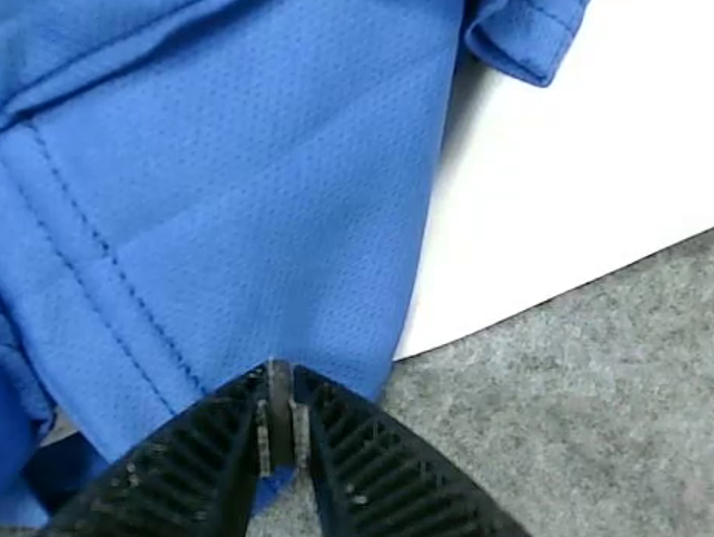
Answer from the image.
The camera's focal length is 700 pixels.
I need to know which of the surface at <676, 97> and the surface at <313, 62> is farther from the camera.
the surface at <676, 97>

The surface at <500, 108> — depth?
~14.8 cm

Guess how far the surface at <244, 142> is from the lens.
~10.6 cm

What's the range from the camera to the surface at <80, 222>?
~10.2 cm

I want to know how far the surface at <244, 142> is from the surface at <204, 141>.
~0.6 cm

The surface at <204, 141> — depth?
~10.4 cm

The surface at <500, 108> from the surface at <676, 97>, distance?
~3.8 cm

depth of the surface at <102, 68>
~9.9 cm

